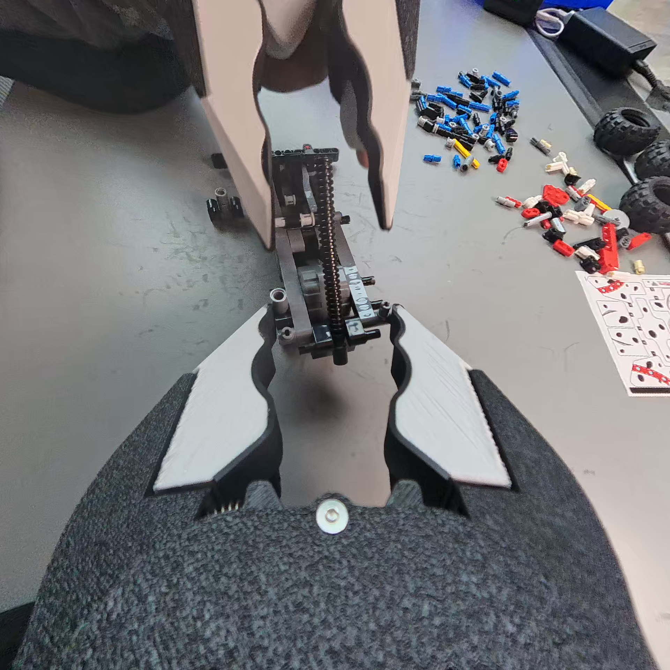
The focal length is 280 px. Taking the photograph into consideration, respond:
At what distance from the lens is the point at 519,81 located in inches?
13.72

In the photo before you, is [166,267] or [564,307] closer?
[166,267]

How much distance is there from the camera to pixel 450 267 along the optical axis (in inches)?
8.86

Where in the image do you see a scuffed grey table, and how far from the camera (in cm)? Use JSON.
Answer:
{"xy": [109, 290], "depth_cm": 18.0}

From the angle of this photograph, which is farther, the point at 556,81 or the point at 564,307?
the point at 556,81

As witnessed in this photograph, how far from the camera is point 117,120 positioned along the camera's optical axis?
0.770ft

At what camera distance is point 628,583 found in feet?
0.514

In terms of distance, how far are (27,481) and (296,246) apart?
0.179 m

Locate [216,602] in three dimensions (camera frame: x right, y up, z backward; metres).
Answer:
(-0.018, -0.040, -0.042)

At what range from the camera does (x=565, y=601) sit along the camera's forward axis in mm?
42

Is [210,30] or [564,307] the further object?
[564,307]

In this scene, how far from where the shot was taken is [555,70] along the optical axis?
14.68 inches

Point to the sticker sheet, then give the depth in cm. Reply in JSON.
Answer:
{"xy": [631, 333], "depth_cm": 22.4}

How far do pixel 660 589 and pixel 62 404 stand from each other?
346mm

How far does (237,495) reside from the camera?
67 mm

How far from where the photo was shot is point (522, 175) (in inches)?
11.05

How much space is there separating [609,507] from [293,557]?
22.4cm

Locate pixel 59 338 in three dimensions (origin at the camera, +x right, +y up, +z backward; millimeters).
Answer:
(-162, -2, -165)

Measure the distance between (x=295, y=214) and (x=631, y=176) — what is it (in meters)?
0.377

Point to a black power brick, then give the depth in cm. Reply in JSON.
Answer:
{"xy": [605, 39], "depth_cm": 37.1}
